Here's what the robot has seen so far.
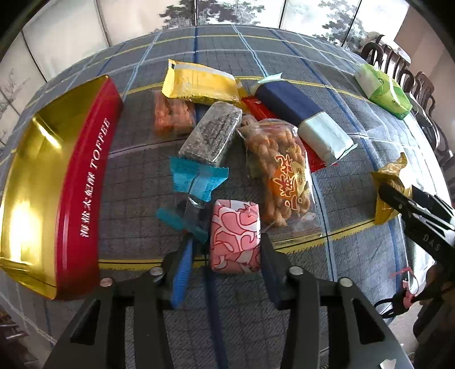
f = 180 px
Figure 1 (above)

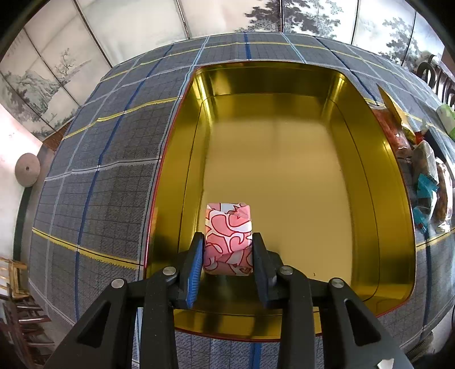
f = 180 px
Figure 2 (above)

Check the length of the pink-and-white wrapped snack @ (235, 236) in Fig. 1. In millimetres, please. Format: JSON {"result_mm": 48}
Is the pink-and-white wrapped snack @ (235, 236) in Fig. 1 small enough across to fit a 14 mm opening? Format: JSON {"result": false}
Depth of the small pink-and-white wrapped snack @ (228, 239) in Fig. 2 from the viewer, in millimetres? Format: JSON {"result_mm": 106}
